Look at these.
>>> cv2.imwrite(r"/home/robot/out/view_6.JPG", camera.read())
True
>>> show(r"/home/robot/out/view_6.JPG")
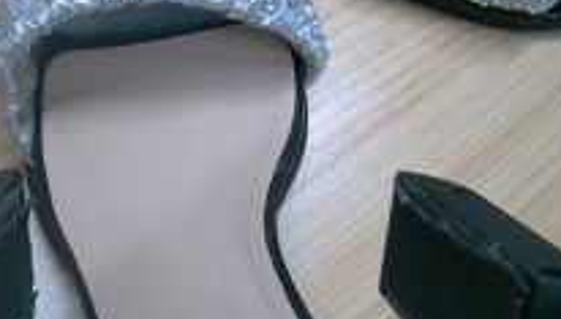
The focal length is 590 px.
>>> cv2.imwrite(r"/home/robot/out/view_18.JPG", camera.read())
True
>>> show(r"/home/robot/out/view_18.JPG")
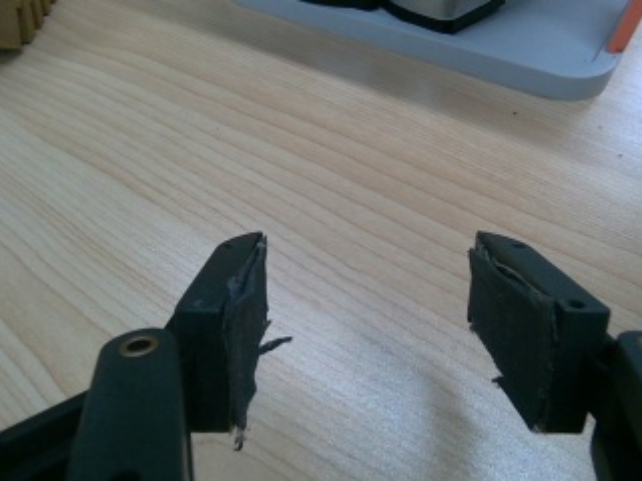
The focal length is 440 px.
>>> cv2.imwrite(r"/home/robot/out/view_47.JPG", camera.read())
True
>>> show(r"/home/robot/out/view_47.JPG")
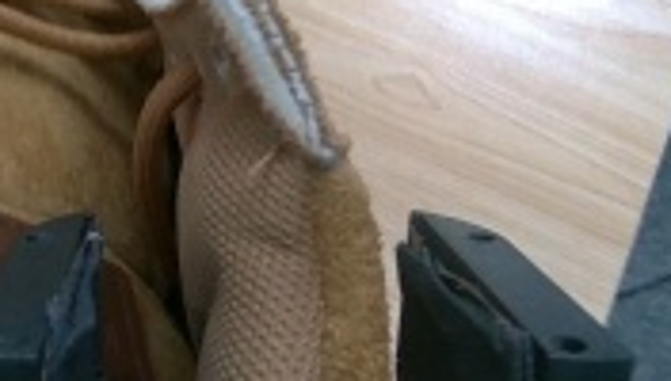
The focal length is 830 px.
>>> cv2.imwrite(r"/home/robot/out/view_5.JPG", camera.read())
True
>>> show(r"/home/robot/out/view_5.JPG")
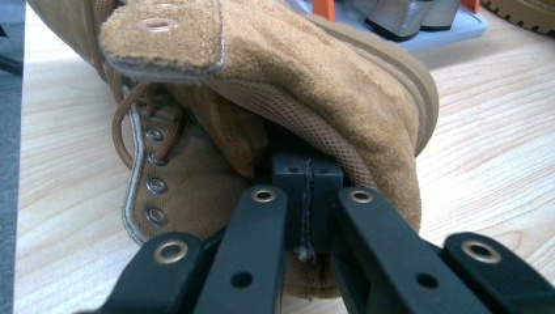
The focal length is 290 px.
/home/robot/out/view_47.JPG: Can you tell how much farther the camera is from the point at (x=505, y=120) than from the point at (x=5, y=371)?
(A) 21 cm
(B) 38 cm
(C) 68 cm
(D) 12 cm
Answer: A
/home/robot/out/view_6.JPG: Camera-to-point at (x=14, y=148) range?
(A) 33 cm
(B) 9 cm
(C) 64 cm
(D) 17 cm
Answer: D
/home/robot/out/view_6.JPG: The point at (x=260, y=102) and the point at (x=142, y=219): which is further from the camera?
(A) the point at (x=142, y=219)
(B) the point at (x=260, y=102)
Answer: B
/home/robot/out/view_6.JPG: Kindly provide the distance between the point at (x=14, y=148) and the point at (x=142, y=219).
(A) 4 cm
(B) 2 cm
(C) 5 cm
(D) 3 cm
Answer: C
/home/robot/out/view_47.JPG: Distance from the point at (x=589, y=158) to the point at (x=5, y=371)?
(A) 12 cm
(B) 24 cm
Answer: B
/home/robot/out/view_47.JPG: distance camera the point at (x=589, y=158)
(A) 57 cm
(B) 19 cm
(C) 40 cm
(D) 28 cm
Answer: D
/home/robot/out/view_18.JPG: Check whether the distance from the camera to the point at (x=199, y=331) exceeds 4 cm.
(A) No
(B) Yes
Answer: B
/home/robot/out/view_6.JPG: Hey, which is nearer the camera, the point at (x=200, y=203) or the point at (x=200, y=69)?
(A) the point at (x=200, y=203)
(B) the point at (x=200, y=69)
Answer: A
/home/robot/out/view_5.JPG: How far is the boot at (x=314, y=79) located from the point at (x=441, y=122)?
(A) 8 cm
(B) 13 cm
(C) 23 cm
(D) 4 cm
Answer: C
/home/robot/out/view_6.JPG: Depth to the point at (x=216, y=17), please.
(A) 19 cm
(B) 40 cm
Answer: A
